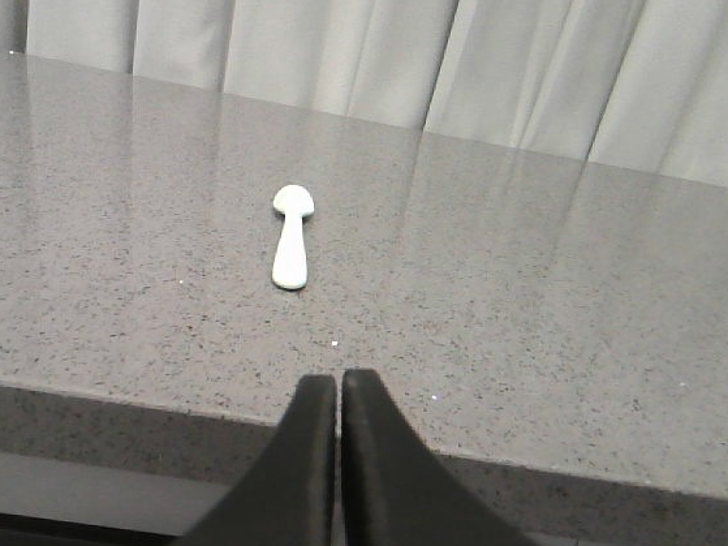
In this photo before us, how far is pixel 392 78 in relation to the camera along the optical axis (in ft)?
2.773

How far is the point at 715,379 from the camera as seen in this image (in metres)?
0.401

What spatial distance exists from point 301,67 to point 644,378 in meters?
0.612

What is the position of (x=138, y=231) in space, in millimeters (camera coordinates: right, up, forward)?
(-149, 27, 422)

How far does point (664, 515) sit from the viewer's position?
12.10 inches

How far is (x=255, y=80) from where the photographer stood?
0.839 m

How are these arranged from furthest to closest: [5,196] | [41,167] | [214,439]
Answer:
[41,167], [5,196], [214,439]

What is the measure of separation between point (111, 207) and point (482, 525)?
0.425 m

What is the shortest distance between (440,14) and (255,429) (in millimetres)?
677

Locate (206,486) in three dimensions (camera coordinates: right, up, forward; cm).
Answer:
(-7.3, -9.9, 30.3)

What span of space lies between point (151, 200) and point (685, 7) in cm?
69.7

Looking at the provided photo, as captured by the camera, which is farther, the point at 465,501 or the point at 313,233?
the point at 313,233

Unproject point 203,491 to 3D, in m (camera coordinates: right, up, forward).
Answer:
(-0.075, -0.102, 0.305)

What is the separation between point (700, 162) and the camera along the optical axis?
35.91 inches

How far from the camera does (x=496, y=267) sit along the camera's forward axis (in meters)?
0.490

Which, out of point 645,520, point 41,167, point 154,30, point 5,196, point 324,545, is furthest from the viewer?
point 154,30

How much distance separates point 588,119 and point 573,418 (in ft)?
2.106

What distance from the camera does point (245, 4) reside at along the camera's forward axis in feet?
2.607

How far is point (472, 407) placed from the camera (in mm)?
325

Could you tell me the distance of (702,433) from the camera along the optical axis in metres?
0.347

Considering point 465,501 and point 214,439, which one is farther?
point 214,439

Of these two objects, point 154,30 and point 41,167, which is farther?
point 154,30

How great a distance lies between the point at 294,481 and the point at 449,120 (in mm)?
825
